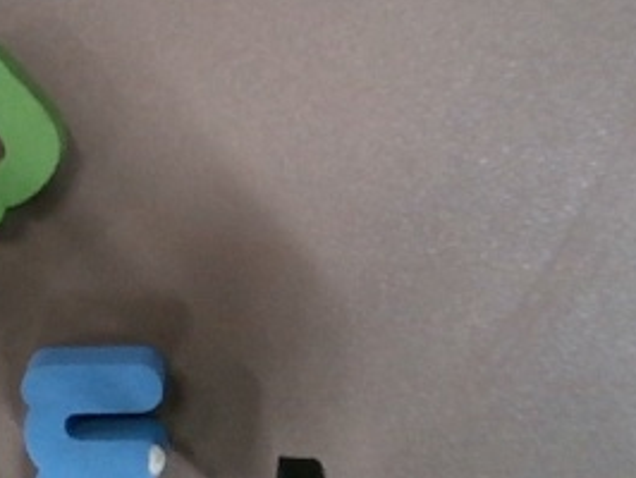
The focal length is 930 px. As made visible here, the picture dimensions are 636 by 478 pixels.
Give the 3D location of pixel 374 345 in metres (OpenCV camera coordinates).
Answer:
(0.009, 0.018, 0.165)

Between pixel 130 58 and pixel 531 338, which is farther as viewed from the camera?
pixel 531 338

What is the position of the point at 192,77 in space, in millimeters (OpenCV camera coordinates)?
(-20, -26, 146)

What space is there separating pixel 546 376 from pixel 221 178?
6.7 centimetres

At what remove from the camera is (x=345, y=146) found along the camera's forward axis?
15.3 cm

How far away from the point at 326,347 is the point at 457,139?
0.042m

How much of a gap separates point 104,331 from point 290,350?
0.032 meters

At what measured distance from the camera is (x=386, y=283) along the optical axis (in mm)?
161

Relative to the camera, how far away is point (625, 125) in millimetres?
158

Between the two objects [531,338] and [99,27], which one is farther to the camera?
[531,338]

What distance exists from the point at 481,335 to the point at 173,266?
0.178 ft

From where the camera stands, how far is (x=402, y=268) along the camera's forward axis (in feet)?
0.527

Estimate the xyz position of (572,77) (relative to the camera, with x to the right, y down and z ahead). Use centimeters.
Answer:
(4.0, -2.6, 15.4)

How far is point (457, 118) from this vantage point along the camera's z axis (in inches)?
6.05

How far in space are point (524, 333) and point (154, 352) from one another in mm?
63

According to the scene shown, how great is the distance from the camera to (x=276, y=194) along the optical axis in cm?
15.4

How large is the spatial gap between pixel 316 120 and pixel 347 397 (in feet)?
0.163

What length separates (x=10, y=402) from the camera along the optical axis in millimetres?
160

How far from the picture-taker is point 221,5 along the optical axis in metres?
0.143

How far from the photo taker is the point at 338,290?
161mm
